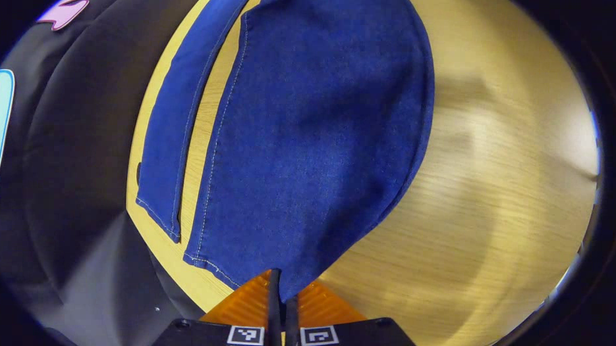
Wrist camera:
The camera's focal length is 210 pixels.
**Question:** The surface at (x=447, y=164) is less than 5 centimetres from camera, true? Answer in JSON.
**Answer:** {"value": false}

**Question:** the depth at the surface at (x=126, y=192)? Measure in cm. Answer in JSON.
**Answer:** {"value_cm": 38.1}

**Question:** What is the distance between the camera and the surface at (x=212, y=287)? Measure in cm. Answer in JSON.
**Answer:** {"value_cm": 17.4}

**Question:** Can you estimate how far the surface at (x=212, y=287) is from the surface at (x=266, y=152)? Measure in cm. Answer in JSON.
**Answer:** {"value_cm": 17.0}

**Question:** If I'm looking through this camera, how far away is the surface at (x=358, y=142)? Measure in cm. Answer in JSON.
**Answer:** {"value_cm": 11.5}

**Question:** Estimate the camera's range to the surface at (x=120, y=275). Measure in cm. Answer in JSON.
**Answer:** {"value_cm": 28.7}

